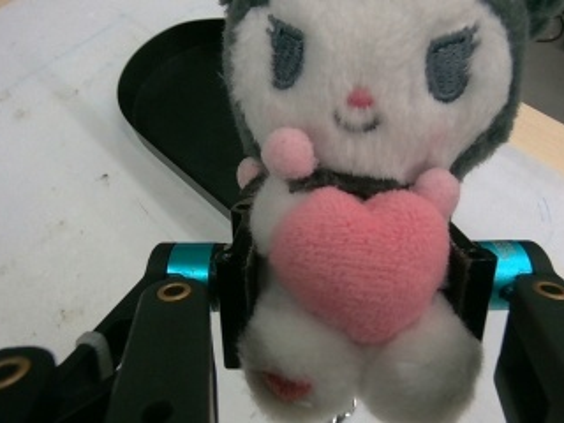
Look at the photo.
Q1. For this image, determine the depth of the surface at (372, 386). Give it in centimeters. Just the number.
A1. 7.1

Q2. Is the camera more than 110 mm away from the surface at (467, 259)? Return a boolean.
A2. false

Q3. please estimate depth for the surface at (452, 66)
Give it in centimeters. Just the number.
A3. 6.4

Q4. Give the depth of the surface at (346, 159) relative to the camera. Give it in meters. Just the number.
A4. 0.071

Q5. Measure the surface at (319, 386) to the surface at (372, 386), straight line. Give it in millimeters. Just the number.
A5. 10

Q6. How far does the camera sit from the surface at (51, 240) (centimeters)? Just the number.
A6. 30.3

